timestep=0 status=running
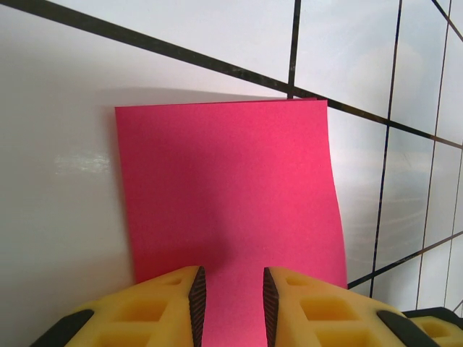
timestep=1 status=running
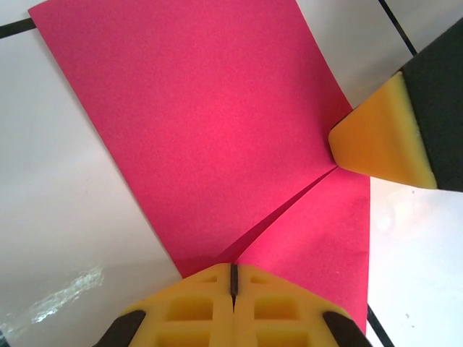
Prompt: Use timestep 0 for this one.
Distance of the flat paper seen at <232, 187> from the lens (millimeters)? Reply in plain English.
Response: Looks like 100mm.

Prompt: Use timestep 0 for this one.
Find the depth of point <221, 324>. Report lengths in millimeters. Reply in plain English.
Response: Roughly 102mm from the viewpoint.

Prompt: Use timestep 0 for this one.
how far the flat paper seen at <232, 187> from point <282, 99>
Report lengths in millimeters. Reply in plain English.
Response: Just about 43mm.

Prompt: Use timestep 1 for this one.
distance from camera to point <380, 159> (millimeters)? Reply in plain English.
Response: Close to 91mm.

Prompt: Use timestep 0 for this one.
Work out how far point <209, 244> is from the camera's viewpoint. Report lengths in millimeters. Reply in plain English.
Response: Point <209, 244> sits about 97mm away.

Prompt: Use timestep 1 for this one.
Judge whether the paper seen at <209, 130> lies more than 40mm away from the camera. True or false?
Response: true

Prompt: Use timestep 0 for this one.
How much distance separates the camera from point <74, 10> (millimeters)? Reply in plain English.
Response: It's about 66mm away.

